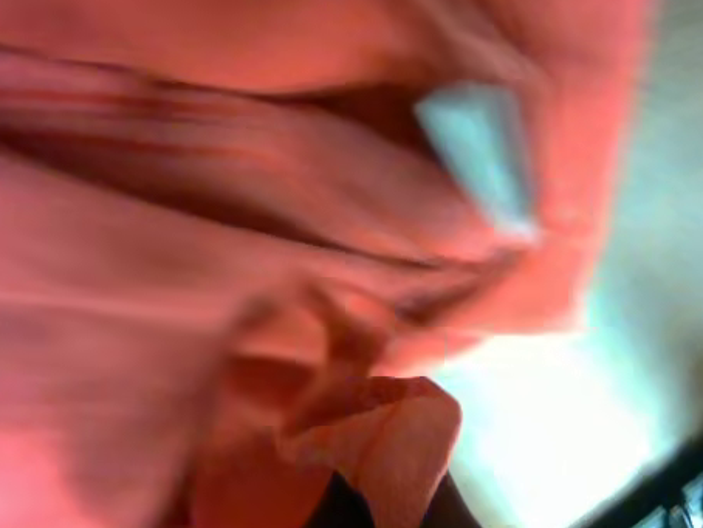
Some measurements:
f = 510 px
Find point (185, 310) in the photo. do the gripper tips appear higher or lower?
Lower.
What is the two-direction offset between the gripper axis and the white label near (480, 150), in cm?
Right by 2.8 cm; up by 3.1 cm.
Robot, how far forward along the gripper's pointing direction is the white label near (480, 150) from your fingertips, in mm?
Approx. 94 mm.
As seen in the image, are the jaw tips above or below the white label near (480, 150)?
Below.
